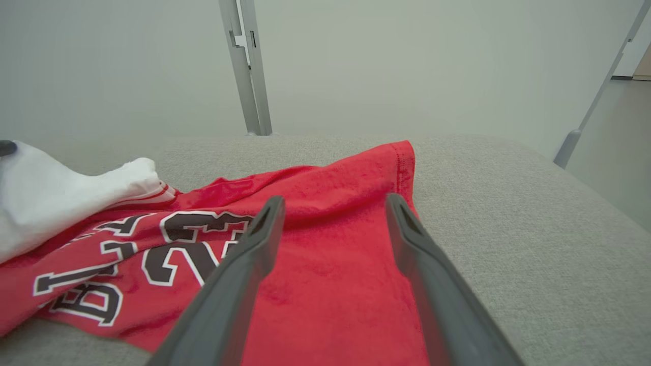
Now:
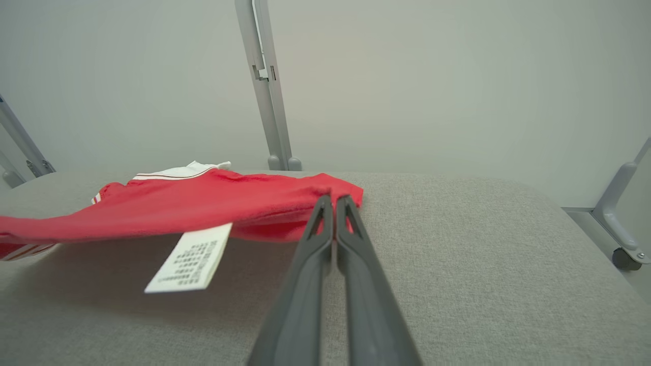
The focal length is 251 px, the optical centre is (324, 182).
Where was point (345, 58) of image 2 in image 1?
[330, 25]
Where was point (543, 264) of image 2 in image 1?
[548, 190]
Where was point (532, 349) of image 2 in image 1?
[565, 251]
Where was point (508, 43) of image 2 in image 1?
[480, 17]
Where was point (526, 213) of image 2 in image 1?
[519, 156]
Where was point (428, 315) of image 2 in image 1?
[471, 233]
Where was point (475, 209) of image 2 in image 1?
[478, 153]
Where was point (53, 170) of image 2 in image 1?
out of view
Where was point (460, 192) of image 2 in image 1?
[460, 142]
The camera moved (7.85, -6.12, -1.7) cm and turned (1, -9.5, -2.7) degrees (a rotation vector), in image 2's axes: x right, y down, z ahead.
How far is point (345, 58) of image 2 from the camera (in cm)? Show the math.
Match in image 1: (330, 25)
Lens distortion: small
With the camera's turn undone = (330, 25) rotated by (-1, 9.5, 2.7) degrees = (379, 29)
Disparity in x = 379 - 345 = 34 px
Pixels from centre = 379 - 324 = 55 px
Depth = (focal length * move right - pixels from centre * move ahead) / disparity = (251 * 7.85 - 55 * (-1.7)) / 34 = (1970.35 - (-93.5)) / 34 = 2063.85 / 34 = 60.7 cm
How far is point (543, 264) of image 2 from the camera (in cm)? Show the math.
Match in image 1: (548, 190)
Lens distortion: too large to triangulate
Depth by eye: about 26.6 cm
